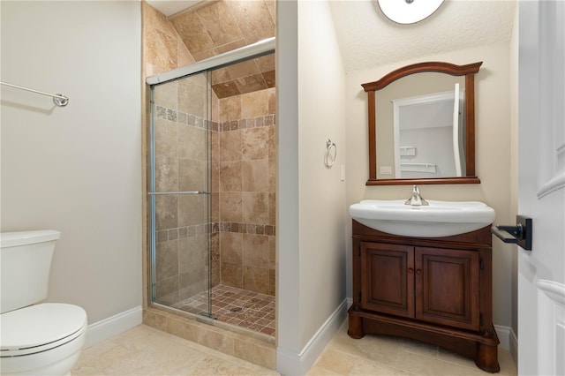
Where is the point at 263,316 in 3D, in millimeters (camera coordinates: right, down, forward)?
(-145, 979, 2211)

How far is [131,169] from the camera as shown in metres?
2.11

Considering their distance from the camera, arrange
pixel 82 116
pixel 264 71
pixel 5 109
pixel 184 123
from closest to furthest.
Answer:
1. pixel 5 109
2. pixel 82 116
3. pixel 184 123
4. pixel 264 71

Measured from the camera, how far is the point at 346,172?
2328mm

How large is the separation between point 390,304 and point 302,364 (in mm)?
678

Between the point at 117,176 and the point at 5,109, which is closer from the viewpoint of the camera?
the point at 5,109

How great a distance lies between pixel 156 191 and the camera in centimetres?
219

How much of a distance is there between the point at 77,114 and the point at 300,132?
1390mm

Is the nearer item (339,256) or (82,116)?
(82,116)

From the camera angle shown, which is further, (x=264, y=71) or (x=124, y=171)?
(x=264, y=71)

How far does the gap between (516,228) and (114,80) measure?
2.30 m

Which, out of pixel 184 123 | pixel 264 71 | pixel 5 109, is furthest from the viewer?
pixel 264 71

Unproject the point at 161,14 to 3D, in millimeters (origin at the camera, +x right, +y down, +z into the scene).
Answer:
(-992, -1417, 2369)

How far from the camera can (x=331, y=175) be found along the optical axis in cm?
201

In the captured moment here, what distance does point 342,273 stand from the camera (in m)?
2.25

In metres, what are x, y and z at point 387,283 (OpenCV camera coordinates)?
(0.67, 0.61, 1.84)

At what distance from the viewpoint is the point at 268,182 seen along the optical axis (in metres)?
2.78

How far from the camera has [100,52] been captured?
1901mm

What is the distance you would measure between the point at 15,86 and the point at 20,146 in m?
0.31

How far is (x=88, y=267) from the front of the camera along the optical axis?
185cm

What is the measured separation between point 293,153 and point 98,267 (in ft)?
4.91

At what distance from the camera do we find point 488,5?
1789mm

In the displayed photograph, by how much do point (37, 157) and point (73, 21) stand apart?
859 mm
